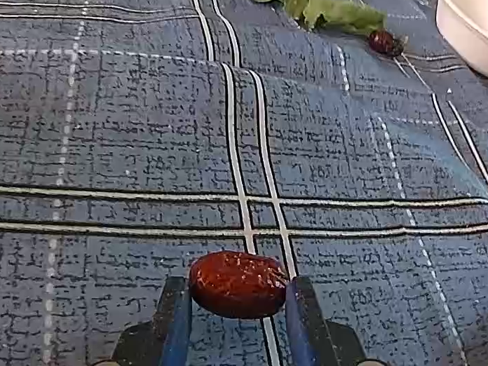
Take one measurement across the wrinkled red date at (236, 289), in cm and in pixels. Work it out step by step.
Real span ≈ 2.1 cm
Edge pixels: (234, 318), (241, 251)
Apparent span = √((241 − 234)² + (318 − 251)²) = 67 px
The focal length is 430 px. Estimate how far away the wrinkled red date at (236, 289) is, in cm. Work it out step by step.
Depth = focal length × real span / apparent span = 430 × 2.1 / 67 = 13.5 cm
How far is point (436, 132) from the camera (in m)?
0.259
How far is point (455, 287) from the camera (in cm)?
17.7
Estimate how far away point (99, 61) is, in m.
0.181
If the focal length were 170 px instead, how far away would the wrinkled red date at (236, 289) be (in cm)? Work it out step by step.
Depth = focal length × real span / apparent span = 170 × 2.1 / 67 = 5.3 cm
